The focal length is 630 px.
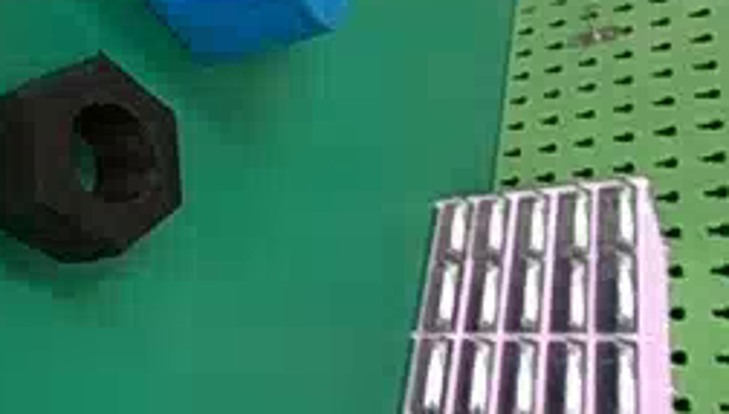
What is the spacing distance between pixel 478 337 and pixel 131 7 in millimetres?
417

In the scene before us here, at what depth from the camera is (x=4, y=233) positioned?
11.39 inches

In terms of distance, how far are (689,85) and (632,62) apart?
0.306ft

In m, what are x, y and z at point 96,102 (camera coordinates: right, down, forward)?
(-0.125, -0.049, 0.288)

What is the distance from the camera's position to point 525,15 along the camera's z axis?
1050 millimetres

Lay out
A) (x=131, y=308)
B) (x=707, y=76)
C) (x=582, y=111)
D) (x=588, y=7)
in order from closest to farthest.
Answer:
(x=131, y=308) → (x=707, y=76) → (x=582, y=111) → (x=588, y=7)

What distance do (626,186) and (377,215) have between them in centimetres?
24.3

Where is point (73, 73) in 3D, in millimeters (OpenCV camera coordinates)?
(-130, -59, 275)

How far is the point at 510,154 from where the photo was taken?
918 mm

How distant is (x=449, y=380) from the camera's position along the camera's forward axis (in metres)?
0.589

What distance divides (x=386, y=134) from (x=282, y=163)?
0.578ft

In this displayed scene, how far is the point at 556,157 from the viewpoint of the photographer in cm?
86.1

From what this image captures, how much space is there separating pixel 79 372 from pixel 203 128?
0.172 m

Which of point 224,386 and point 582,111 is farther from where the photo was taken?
point 582,111

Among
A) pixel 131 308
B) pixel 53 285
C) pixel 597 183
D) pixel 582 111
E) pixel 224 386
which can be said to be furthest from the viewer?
pixel 582 111

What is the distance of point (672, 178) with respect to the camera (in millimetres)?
762

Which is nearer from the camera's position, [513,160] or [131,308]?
[131,308]

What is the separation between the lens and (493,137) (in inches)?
36.01

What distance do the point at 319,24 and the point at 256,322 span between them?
208 millimetres

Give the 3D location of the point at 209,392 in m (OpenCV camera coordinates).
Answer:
(-0.099, 0.119, 0.395)

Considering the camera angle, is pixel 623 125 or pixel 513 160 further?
pixel 513 160

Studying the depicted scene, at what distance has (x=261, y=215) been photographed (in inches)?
17.99

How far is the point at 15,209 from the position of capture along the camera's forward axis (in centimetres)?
26.2
